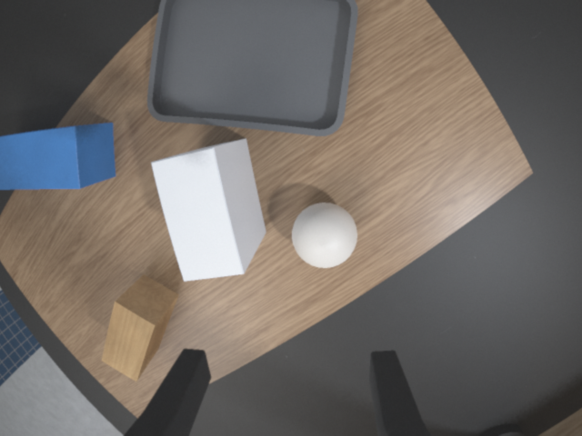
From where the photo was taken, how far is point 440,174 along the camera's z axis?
0.975ft

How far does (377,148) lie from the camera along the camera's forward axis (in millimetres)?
297

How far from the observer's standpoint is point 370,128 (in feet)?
0.962

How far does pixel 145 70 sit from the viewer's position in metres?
0.298

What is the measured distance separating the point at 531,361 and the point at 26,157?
0.598 meters

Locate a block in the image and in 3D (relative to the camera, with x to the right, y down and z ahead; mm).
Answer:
(138, 326), at (-144, 100, 303)

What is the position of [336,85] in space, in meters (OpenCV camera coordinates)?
(0.037, -0.111, 0.284)

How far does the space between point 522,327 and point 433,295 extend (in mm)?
129

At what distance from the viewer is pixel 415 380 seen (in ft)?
1.189

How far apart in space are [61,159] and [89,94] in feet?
0.282

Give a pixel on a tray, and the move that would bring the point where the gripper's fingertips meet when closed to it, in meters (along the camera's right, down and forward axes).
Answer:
(253, 64), offset (-0.032, -0.180, 0.178)

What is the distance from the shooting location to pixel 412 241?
0.317 meters

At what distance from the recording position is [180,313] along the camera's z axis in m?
0.365

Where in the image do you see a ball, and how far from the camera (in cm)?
(324,235), 26.8 cm

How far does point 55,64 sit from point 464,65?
0.411m

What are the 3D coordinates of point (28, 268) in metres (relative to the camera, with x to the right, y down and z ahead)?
(-0.347, 0.065, 0.379)

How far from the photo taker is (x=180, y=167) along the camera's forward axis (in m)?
0.224

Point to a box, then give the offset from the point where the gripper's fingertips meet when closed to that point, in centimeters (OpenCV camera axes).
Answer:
(211, 209), offset (-5.0, -5.4, 12.3)
